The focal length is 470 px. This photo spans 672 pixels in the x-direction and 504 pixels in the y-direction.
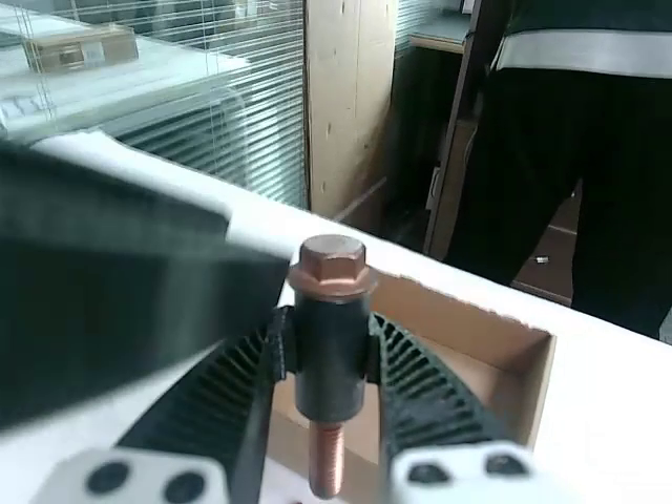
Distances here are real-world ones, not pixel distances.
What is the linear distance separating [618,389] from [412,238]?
1.479 m

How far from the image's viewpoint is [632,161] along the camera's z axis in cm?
74.4

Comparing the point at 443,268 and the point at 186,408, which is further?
the point at 443,268

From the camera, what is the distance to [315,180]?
4.481ft

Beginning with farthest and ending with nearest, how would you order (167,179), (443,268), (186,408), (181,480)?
1. (167,179)
2. (443,268)
3. (186,408)
4. (181,480)

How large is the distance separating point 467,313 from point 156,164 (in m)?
0.452

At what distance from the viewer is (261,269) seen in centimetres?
12.4

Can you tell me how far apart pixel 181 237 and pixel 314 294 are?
3.4cm

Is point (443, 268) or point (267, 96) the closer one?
point (443, 268)

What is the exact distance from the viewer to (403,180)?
188.1 centimetres

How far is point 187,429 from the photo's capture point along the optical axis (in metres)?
0.087

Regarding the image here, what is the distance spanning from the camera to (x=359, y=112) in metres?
1.430

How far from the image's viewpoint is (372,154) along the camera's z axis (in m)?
1.595

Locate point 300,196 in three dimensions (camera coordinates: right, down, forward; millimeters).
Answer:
(-124, -157, 1337)

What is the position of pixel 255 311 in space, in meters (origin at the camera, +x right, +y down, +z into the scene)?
(-0.024, 0.016, 0.128)

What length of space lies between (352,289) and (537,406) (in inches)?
8.38

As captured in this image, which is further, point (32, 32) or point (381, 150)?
point (381, 150)

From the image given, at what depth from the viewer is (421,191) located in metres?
2.058

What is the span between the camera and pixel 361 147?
151.6 cm

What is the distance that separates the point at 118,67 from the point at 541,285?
132.7cm

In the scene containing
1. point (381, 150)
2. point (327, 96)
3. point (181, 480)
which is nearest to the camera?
point (181, 480)

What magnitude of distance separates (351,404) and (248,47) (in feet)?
3.277

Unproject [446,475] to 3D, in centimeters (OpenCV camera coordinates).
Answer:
(1.6, 3.5, 7.4)
